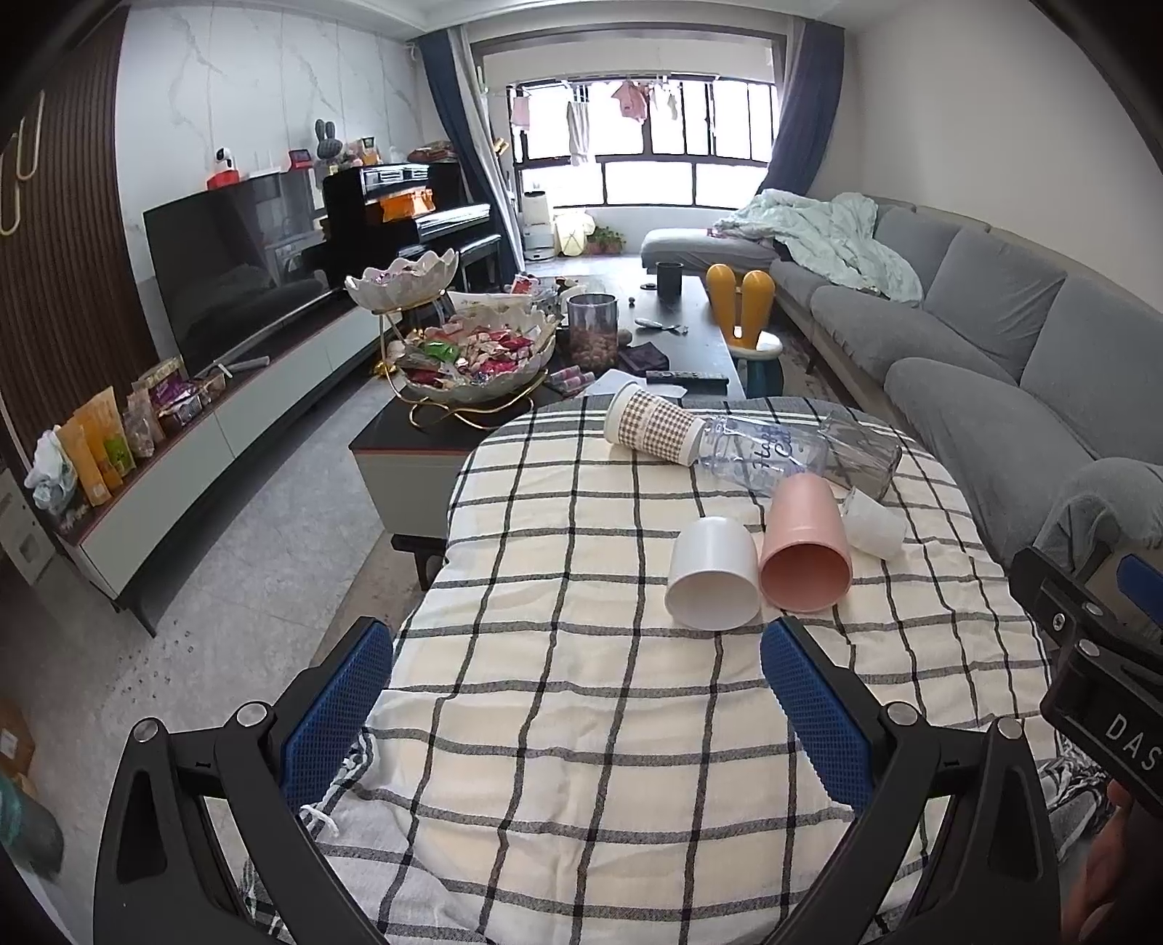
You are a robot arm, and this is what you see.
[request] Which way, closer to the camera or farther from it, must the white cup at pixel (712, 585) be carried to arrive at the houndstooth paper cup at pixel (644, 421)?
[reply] farther
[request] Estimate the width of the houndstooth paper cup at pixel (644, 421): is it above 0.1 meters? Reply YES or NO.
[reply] NO
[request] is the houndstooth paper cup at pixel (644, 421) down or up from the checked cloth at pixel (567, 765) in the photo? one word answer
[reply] up
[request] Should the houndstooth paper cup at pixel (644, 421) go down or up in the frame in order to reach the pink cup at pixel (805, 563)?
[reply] down
